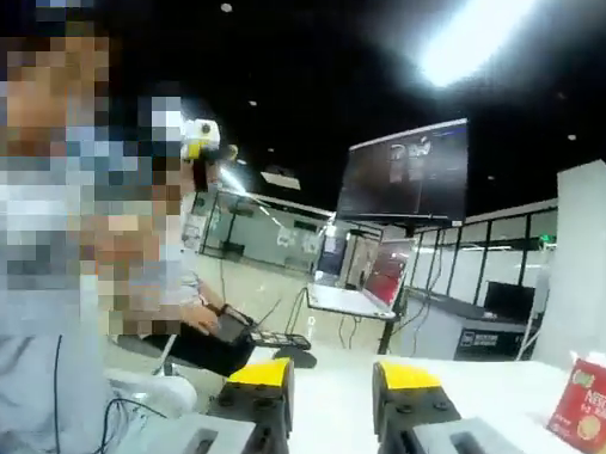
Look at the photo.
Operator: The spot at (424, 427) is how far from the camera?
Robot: 4 cm
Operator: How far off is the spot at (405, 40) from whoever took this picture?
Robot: 146 cm
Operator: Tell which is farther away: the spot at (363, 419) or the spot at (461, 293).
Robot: The spot at (461, 293)
